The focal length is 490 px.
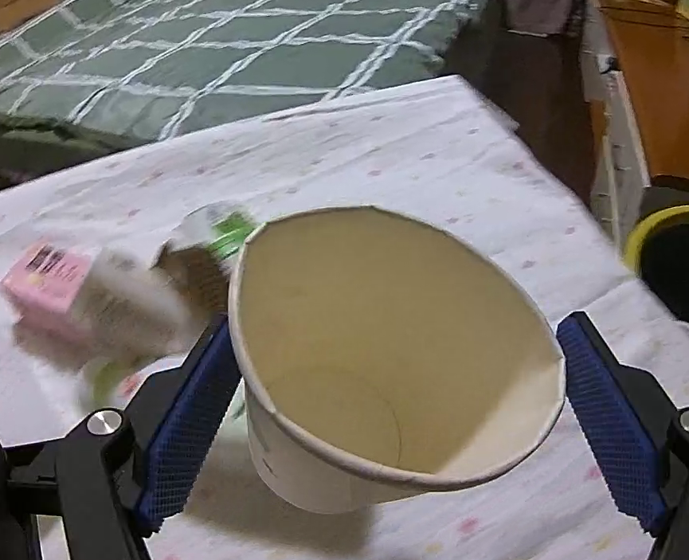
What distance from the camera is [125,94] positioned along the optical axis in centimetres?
105.4

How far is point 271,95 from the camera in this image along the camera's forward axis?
91.0 cm

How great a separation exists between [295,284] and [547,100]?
229.0 cm

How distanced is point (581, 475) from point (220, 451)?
185 millimetres

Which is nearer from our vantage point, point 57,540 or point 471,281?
point 471,281

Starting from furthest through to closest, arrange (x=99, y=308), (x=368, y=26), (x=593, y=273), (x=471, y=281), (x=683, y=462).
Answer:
(x=368, y=26) > (x=593, y=273) > (x=99, y=308) > (x=471, y=281) > (x=683, y=462)

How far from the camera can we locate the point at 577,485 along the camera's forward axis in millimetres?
210

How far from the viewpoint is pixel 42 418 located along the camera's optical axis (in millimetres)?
262

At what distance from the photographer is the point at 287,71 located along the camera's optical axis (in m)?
0.985

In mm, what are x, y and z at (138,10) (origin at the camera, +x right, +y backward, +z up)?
(-886, -1672, 1059)

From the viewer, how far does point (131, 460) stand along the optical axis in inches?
2.88

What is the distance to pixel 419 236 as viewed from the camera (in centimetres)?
12.8

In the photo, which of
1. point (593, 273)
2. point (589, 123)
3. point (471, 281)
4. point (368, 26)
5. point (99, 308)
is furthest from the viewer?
point (589, 123)

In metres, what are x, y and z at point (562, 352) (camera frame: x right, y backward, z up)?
(0.050, -0.106, -0.018)

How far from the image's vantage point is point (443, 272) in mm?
128

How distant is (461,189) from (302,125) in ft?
0.534

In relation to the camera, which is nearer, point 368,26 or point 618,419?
point 618,419

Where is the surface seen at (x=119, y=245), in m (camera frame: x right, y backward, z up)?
(-0.183, -0.369, 0.022)

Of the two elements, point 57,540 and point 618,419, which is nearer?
point 618,419

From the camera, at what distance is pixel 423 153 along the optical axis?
0.416 metres

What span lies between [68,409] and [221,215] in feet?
0.540

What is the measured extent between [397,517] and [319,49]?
106.0cm

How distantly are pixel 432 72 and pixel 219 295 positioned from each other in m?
0.894
